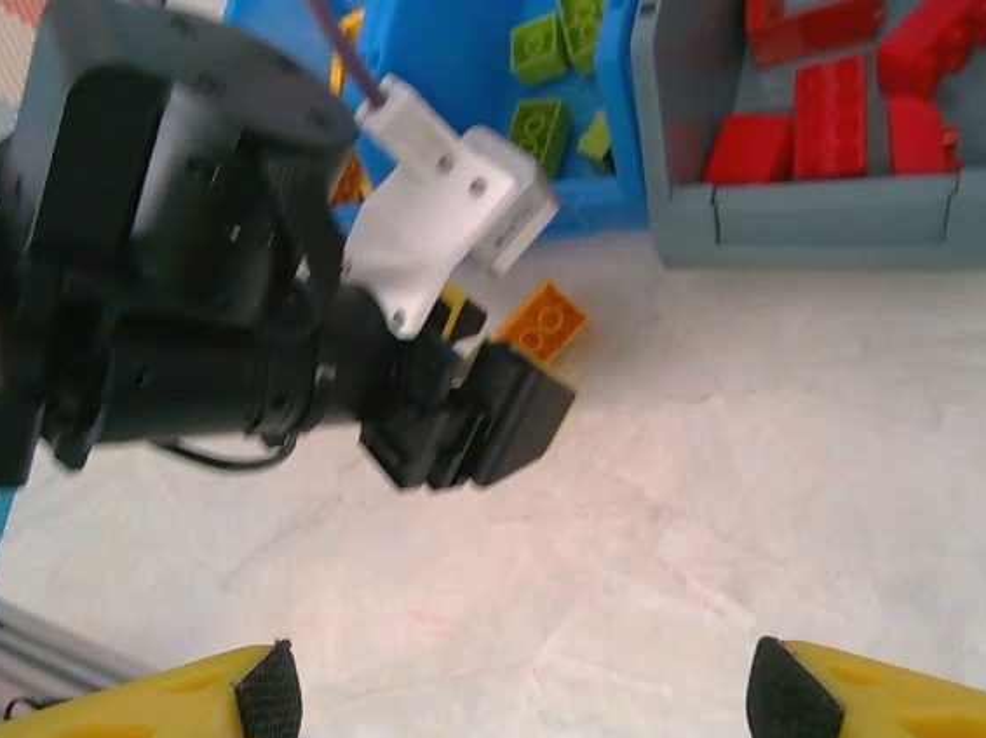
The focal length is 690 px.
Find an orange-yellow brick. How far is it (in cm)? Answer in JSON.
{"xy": [547, 322], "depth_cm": 38.1}
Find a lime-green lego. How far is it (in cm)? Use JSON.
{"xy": [540, 56], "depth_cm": 42.7}
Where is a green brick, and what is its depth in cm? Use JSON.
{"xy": [540, 122], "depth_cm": 41.8}
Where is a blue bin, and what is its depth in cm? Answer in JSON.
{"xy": [446, 47], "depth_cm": 41.4}
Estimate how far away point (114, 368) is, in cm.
18.2
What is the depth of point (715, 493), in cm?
33.6
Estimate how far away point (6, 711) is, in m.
0.57
